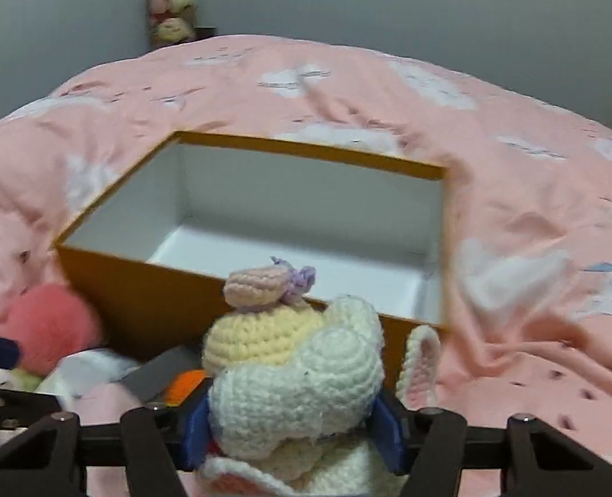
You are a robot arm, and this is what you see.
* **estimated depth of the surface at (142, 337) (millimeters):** 323
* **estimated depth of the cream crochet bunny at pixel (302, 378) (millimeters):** 108
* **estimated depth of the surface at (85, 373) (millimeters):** 254
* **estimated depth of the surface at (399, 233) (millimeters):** 452
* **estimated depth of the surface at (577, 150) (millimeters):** 849
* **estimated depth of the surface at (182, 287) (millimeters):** 276
